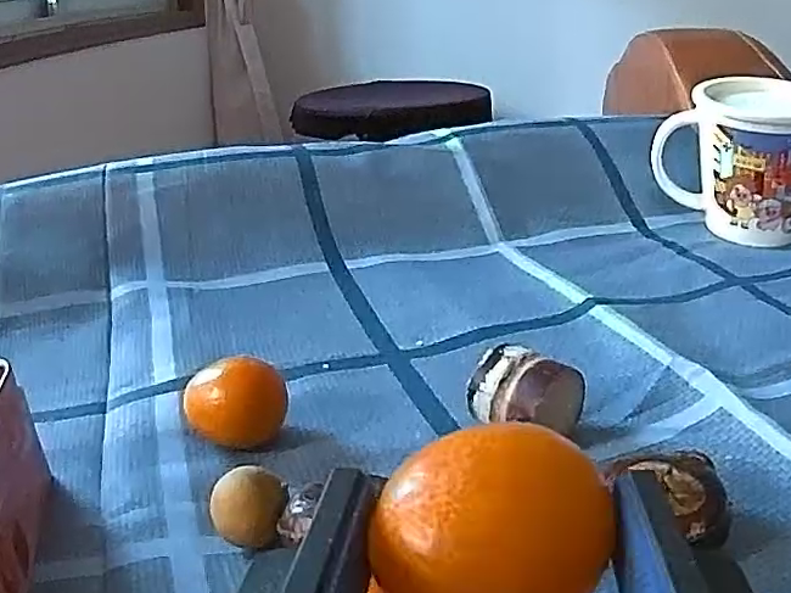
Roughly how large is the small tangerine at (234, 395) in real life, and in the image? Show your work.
Physical size ≈ 3.5 cm
Opposite edges: (234, 356), (234, 451)
Size in pixels = 451 − 356 = 95 px
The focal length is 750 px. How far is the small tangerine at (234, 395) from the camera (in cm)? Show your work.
Distance from the camera = focal length × physical size / size in pixels = 750 × 3.5 / 95 = 27.6 cm
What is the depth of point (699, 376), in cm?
30.1
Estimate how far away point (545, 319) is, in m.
0.366
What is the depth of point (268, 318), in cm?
36.5
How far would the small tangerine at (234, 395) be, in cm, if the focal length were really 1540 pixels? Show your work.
Distance from the camera = focal length × physical size / size in pixels = 1540 × 3.5 / 95 = 56.7 cm
